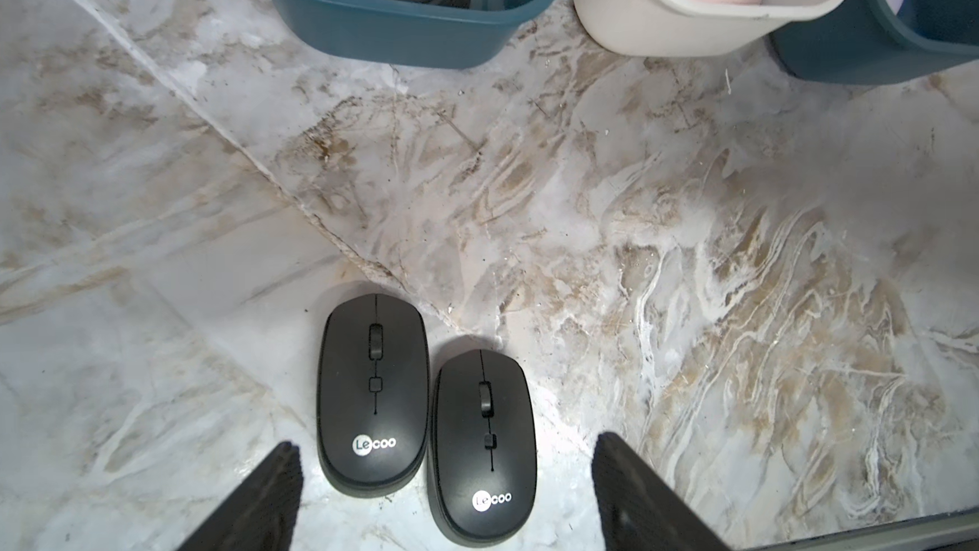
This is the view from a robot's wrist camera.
Which of the image's two halves, left or right, should you print if you want the part of the white bin located at [641, 20] in the print? right
To slide the white bin located at [641, 20] to the nearest side edge of the photo, which way should it move, left or right? right
